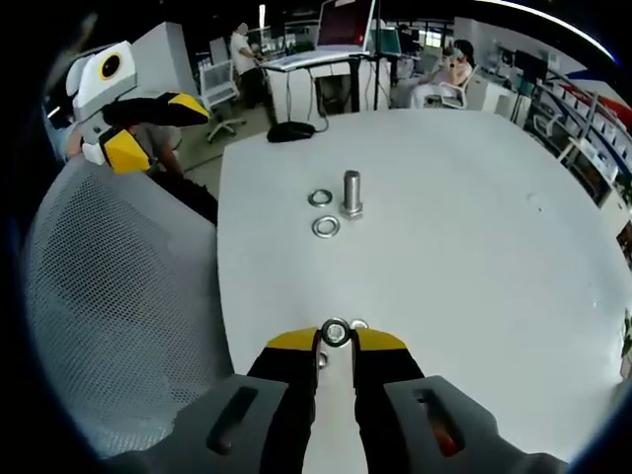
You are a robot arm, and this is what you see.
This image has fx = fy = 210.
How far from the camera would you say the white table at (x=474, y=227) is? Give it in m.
0.256 m.
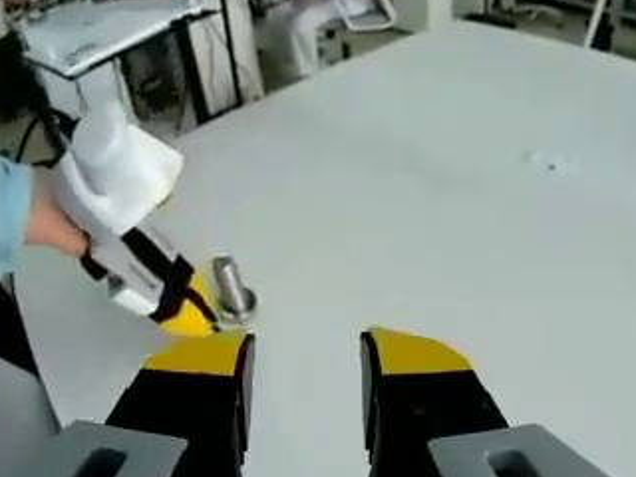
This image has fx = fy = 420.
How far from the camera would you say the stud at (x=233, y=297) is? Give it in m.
0.347 m.
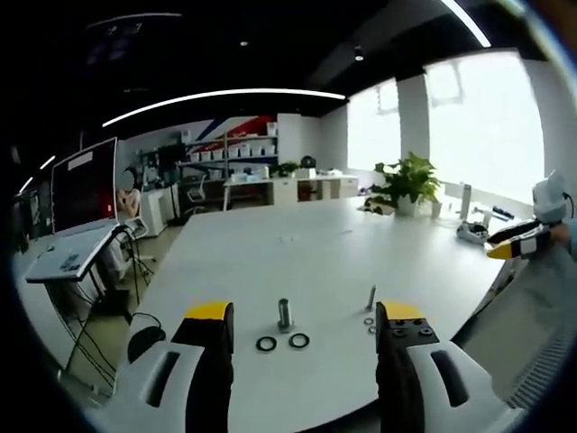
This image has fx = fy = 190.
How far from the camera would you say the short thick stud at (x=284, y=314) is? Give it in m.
0.294 m.
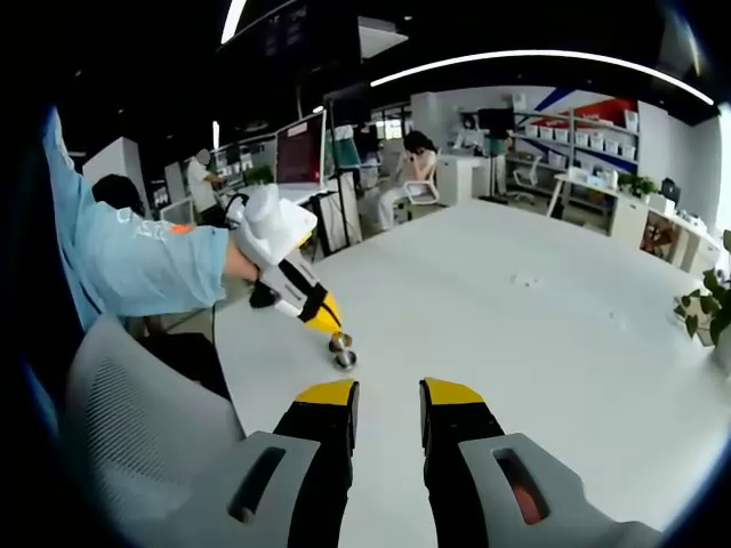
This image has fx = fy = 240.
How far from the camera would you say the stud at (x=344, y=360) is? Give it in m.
0.335 m.
